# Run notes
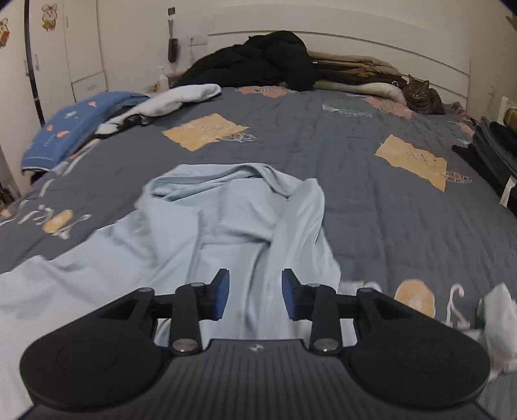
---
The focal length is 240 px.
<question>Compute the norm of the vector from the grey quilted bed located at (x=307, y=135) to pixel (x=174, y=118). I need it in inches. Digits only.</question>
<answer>15.5</answer>
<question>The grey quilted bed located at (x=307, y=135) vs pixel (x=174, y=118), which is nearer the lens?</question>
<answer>grey quilted bed located at (x=307, y=135)</answer>
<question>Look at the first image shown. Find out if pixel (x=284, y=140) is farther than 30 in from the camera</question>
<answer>No.</answer>
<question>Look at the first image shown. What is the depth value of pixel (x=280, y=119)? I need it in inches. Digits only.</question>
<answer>24.7</answer>
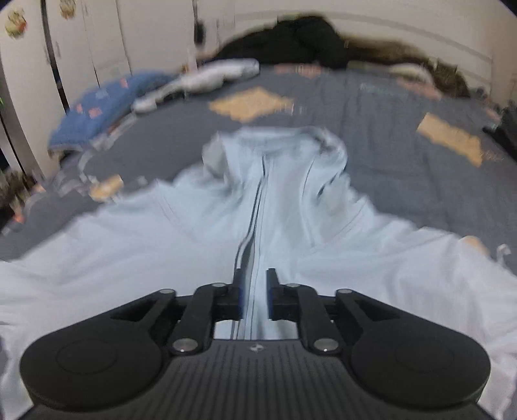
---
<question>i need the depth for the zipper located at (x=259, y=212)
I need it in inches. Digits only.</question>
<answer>10.3</answer>
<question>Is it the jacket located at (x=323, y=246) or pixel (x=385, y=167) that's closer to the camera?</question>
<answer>jacket located at (x=323, y=246)</answer>
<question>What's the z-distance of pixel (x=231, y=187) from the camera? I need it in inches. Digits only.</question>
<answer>11.0</answer>
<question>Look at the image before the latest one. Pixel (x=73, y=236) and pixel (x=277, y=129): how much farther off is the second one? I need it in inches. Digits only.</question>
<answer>11.1</answer>
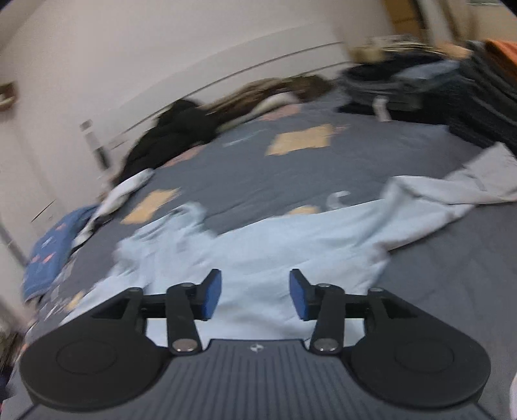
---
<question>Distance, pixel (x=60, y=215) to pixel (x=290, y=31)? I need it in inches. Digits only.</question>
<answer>101.9</answer>
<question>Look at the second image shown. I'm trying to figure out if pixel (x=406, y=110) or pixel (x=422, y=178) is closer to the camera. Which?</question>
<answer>pixel (x=422, y=178)</answer>
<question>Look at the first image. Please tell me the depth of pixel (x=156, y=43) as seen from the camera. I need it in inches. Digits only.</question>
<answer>53.6</answer>
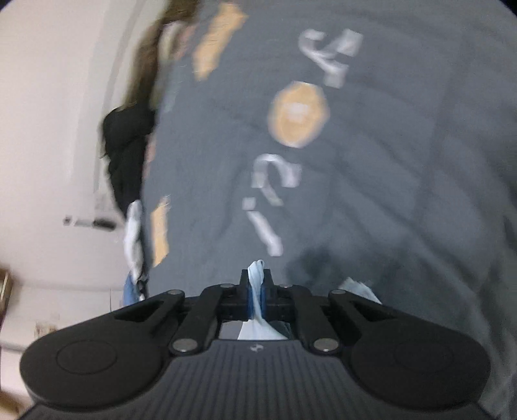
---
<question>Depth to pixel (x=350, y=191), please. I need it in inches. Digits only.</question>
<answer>5.9</answer>
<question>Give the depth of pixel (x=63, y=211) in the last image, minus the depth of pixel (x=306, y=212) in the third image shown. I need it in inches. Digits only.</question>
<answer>41.2</answer>
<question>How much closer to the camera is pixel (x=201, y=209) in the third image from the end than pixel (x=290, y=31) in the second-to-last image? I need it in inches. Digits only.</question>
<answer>40.5</answer>
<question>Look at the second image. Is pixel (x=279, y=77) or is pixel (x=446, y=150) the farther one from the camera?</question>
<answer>pixel (x=279, y=77)</answer>
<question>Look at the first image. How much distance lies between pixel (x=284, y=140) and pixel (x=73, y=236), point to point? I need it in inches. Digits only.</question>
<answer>18.1</answer>
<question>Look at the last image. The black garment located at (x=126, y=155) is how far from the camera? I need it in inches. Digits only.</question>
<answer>42.6</answer>
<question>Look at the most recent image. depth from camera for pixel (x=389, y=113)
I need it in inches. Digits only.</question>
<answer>4.9</answer>
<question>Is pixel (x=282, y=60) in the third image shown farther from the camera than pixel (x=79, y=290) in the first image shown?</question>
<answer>Yes.</answer>
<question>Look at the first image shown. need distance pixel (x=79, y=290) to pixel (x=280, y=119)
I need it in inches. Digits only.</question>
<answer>24.0</answer>
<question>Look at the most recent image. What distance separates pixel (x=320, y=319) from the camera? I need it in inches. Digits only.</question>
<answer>2.8</answer>
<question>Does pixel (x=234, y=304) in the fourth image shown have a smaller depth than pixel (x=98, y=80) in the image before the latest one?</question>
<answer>Yes.</answer>
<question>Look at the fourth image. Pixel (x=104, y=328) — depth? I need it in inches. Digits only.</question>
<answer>2.3</answer>
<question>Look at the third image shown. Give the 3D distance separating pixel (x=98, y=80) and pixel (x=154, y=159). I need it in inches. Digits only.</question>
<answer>38.8</answer>
